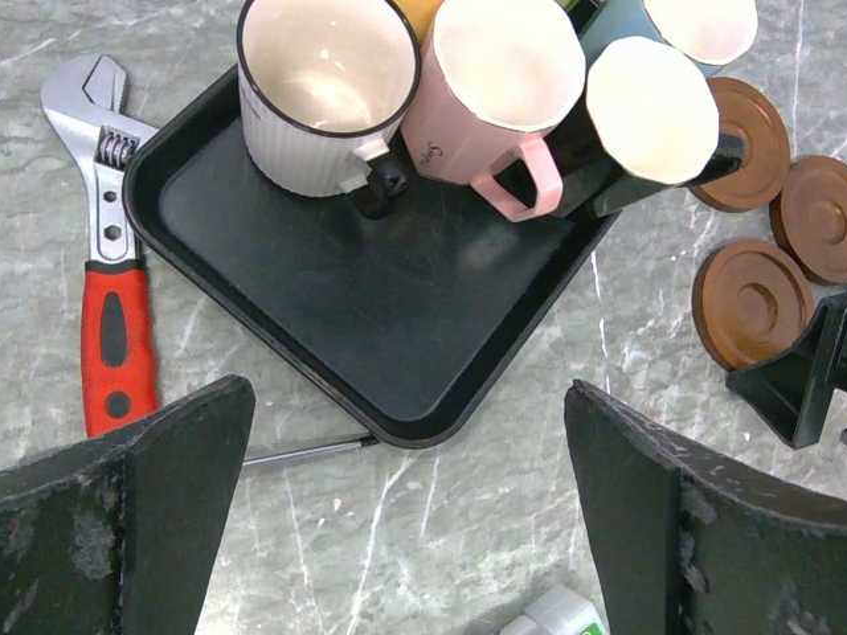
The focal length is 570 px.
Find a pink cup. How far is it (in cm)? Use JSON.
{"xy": [502, 82], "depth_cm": 29.7}
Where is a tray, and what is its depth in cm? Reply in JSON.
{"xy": [396, 303], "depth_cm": 36.4}
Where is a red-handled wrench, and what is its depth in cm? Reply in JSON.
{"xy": [105, 135], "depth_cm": 31.8}
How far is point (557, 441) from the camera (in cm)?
38.5
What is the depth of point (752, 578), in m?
0.063
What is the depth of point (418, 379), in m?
0.361
